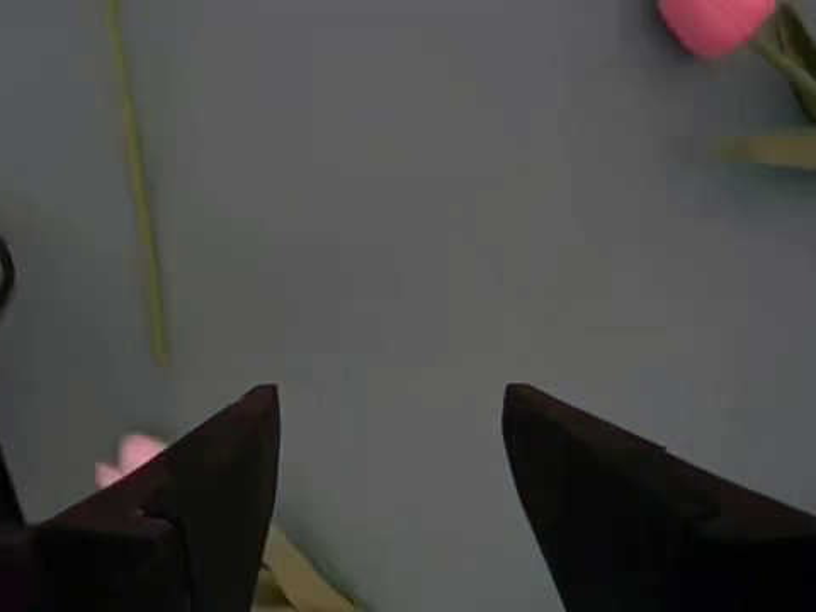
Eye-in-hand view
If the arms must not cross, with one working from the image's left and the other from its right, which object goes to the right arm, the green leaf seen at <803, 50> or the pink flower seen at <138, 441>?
the green leaf
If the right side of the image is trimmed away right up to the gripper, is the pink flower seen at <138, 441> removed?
no
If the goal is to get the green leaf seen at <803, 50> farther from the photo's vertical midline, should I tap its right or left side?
left
